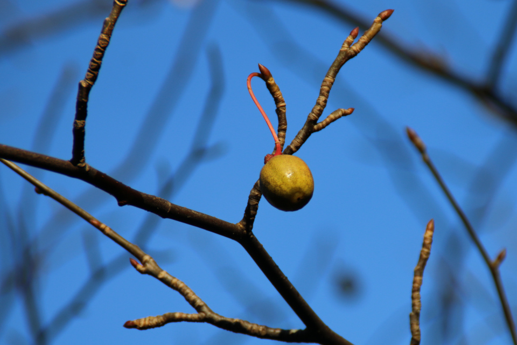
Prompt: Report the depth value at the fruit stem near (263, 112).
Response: Depth: 38.0 cm.

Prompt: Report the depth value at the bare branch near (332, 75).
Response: Depth: 34.9 cm.

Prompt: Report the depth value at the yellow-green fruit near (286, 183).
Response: Depth: 34.3 cm.

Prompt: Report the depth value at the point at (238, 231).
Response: Depth: 33.3 cm.

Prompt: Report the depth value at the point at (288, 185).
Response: Depth: 34.3 cm.

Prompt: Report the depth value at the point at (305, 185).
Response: Depth: 35.1 cm.

